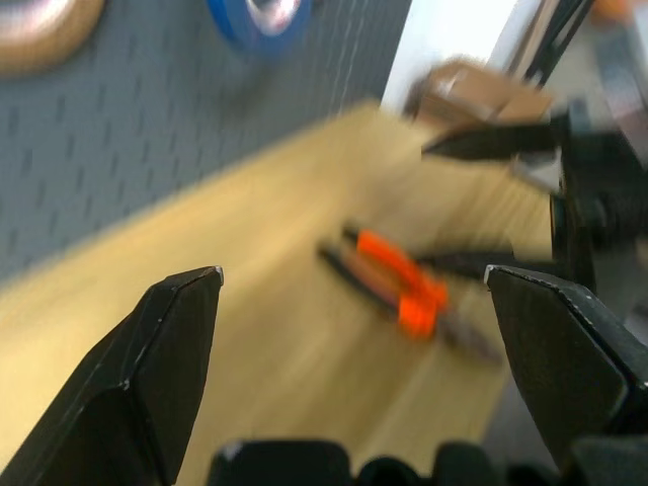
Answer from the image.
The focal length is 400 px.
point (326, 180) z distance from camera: 39 cm
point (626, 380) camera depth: 6 cm
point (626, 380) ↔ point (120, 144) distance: 33 cm
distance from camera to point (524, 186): 46 cm
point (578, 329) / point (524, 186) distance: 44 cm
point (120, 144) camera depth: 31 cm
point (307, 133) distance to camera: 43 cm
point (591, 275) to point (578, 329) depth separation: 11 cm
